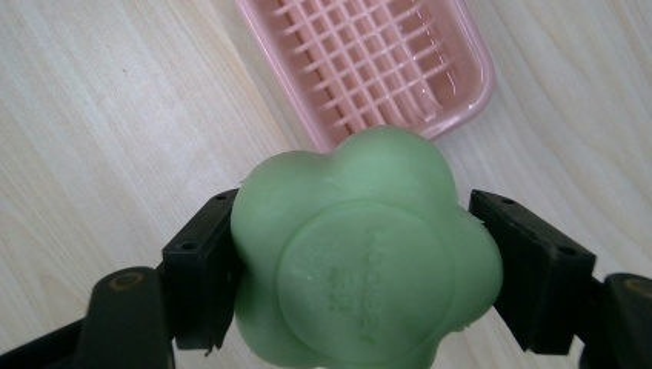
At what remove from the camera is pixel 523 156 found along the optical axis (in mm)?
175

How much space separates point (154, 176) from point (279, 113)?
7.5 cm

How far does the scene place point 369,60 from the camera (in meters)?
0.158

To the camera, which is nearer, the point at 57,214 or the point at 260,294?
the point at 260,294

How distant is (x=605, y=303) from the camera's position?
61 mm

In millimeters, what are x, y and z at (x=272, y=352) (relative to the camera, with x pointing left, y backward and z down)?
(12, -75, 38)

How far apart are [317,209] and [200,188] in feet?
0.424

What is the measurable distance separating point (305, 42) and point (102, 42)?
4.34 inches

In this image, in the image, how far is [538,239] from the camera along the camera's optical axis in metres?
0.069

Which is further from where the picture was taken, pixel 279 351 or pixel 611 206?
pixel 611 206

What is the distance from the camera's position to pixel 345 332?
2.69 inches

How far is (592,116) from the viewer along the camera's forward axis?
0.172 m

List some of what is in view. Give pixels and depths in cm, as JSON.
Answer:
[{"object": "green flower-shaped soap", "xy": [365, 251], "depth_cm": 6.6}, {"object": "pink soap dish", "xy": [369, 65], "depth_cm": 15.8}]

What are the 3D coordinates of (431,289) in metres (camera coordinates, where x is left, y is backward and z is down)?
(-0.021, -0.066, 0.021)

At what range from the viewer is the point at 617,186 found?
17.6cm

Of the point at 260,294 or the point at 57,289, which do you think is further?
the point at 57,289

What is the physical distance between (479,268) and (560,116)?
146mm

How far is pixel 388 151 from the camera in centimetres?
6.9
